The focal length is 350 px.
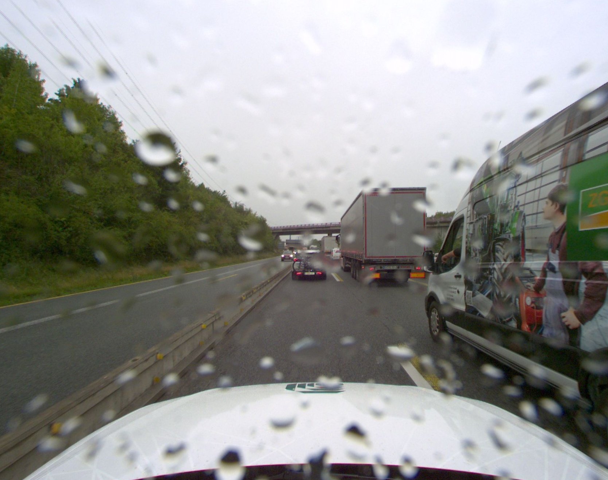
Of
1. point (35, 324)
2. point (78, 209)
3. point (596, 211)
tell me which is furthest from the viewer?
point (78, 209)

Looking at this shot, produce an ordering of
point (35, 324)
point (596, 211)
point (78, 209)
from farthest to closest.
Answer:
1. point (78, 209)
2. point (35, 324)
3. point (596, 211)

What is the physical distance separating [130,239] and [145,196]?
26.9 ft

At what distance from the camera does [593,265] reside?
2.37 metres

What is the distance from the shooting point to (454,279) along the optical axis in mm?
4929

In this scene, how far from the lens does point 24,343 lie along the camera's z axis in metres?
6.07

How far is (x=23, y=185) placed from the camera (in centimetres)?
1771

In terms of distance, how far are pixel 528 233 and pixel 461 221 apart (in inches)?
72.7

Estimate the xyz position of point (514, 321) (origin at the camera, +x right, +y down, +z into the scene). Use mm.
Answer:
(2036, 780, 3377)

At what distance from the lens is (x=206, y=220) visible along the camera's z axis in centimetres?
5425

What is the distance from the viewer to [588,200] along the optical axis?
2.44 meters

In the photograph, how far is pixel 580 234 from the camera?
8.26ft

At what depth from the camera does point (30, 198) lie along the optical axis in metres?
17.5

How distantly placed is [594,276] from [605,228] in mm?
322

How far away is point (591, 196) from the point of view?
2.44 m

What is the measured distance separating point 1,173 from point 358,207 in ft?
58.0

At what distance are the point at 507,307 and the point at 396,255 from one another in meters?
10.7

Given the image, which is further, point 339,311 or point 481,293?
point 339,311

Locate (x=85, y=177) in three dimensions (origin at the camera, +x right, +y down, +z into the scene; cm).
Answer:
(-1417, -399, 2335)

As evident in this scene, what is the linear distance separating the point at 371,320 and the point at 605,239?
5.59m

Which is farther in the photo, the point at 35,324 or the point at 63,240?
the point at 63,240

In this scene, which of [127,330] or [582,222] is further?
[127,330]

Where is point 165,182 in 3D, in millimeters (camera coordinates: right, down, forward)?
(-15751, -6358, 40819)
